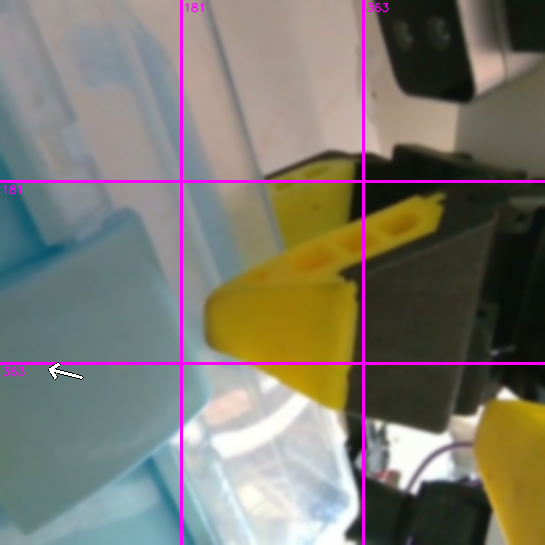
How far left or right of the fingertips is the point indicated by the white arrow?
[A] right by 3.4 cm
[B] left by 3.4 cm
[B] left by 3.4 cm
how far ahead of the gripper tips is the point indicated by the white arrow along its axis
0.8 cm.
